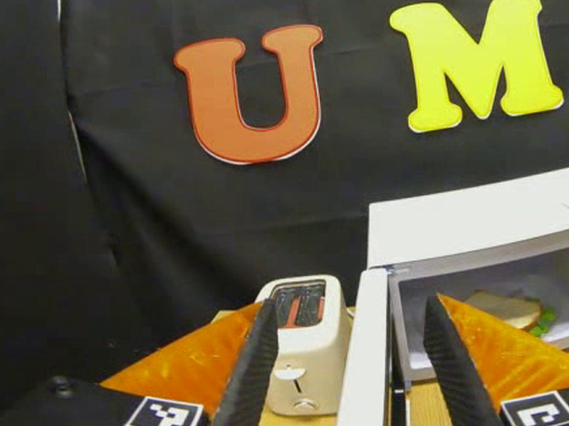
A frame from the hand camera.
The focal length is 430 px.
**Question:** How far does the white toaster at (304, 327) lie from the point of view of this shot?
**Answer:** About 0.481 m

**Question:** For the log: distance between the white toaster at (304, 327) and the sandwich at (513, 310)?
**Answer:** About 0.281 m

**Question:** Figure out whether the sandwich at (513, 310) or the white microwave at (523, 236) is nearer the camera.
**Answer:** The white microwave

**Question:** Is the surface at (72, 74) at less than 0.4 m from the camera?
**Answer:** No

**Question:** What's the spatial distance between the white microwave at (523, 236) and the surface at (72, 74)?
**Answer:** About 0.881 m

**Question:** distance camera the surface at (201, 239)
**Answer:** About 0.863 m

